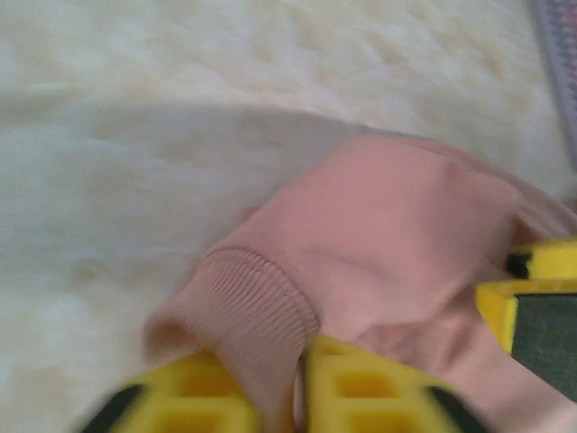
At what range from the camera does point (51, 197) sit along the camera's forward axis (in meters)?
0.18

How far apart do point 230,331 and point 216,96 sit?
0.20 meters

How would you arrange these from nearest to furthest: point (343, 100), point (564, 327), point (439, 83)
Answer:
point (564, 327) → point (343, 100) → point (439, 83)

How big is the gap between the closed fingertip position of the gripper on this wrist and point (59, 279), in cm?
14.3

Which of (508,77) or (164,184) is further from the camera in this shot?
(508,77)

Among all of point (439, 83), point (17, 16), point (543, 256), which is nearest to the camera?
point (17, 16)

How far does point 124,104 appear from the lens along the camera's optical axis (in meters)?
0.21

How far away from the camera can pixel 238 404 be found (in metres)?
0.07

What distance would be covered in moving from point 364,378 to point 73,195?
18.1cm

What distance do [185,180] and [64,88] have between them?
0.08 meters

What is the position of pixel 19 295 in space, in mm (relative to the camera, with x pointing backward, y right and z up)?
(-171, -128, -37)

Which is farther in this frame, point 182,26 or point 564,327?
point 182,26

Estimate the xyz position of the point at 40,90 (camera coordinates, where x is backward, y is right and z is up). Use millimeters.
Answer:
(-193, -134, 71)

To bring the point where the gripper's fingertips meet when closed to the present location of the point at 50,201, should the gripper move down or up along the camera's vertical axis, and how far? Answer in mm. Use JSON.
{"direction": "up", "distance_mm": 44}

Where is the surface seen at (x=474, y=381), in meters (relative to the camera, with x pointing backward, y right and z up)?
(-0.217, 0.119, -0.100)

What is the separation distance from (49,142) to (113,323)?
0.10 m

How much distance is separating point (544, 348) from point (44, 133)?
28.0cm

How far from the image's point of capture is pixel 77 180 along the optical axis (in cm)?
19.2

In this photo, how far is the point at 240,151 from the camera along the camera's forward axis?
0.24m

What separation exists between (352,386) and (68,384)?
167 millimetres

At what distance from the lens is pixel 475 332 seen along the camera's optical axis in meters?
0.21

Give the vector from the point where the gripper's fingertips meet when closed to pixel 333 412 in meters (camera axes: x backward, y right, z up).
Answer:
(0.032, 0.008, 0.000)

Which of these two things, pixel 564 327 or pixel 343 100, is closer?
pixel 564 327

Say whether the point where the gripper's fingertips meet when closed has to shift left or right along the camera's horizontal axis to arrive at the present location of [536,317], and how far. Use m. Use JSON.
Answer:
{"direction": "right", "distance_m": 0.124}

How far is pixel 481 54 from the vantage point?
0.40m

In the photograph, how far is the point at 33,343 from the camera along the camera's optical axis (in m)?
0.17

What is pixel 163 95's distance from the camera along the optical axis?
0.22m
